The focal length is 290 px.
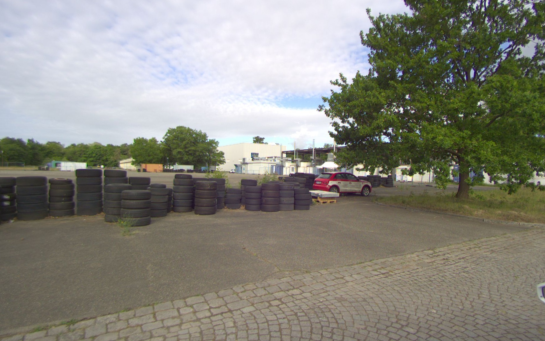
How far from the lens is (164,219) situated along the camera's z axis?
310 inches

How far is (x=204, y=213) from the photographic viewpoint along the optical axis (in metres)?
9.04

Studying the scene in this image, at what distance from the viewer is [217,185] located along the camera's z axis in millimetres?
10546

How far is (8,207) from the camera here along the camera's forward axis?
292 inches

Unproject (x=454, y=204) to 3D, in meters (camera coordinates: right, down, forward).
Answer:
(7.45, 1.35, 11.71)

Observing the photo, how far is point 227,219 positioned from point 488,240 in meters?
6.76

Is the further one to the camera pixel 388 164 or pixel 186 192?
pixel 388 164

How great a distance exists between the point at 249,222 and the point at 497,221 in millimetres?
8503

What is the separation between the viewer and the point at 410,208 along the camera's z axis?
40.2 ft

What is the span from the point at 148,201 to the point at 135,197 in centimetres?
140

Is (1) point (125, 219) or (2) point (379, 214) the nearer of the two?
(1) point (125, 219)

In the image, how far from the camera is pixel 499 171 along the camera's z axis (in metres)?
9.76

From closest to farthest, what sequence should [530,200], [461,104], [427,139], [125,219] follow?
[125,219] < [427,139] < [461,104] < [530,200]

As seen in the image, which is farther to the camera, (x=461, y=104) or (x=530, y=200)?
(x=530, y=200)

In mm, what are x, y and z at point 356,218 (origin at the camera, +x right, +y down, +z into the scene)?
(2728, 1490, 9325)

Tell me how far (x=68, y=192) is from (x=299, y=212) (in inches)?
280

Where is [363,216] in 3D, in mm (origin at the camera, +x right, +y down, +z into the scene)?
(3059, 1499, 9610)

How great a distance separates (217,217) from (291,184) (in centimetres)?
452

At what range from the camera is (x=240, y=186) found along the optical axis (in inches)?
443

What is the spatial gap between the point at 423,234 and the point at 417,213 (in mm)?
3947

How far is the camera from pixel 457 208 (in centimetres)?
1114

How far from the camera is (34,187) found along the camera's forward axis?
298 inches

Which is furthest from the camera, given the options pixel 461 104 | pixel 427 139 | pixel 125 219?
pixel 461 104
